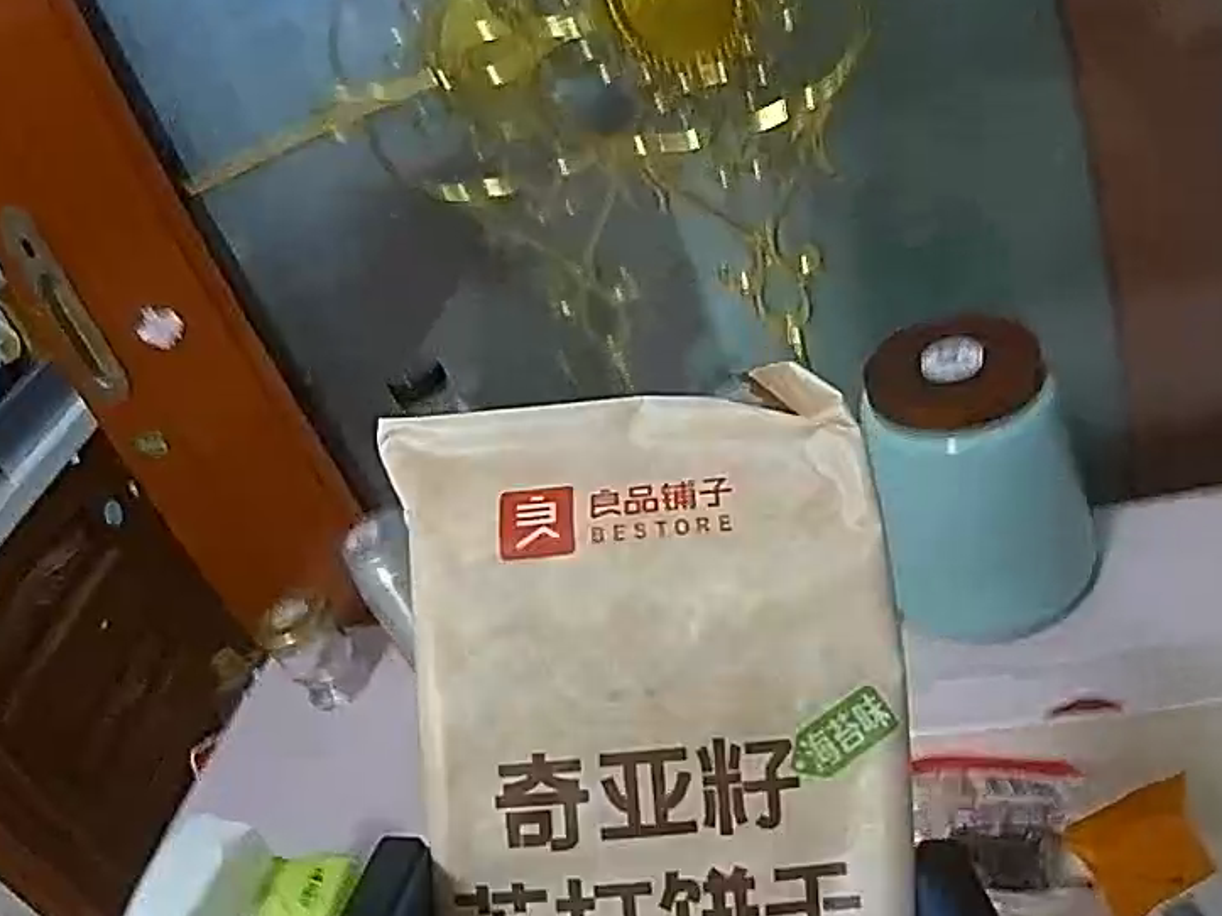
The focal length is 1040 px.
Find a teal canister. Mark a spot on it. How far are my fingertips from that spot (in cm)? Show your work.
Where the fingertips would meet: at (651, 872), depth: about 13.1 cm
Teal canister: at (994, 550), depth: about 47.7 cm
Ahead = object depth - fingertip depth = 47.7 - 13.1 = 34.6 cm
Right of the fingertips: about 16.2 cm
Down from the fingertips: about -5.9 cm
Total distance = sqrt(ahead^2 + right^2 + down^2) = sqrt(34.6^2 + 16.2^2 + (-5.9)^2) = 38.7 cm
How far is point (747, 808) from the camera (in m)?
0.112
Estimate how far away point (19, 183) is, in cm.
54.3
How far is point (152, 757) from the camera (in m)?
1.449
